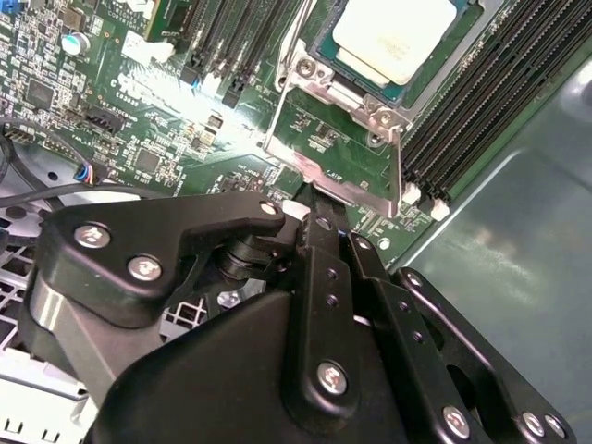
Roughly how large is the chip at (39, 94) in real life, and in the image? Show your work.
Actual size: about 1.3 cm
Opposite edges: (35, 108), (43, 84)
Size in pixels = sqrt((43 - 35)^2 + (108 - 84)^2) = 25 px
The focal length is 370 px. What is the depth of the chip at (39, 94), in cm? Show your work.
Distance = focal length * actual size / size in pixels = 370 * 1.3 / 25 = 19.2 cm
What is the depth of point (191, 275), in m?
0.097
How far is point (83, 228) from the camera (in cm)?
6.9
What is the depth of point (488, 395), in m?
0.089
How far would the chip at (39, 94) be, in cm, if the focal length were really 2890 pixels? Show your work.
Distance = focal length * actual size / size in pixels = 2890 * 1.3 / 25 = 150.3 cm
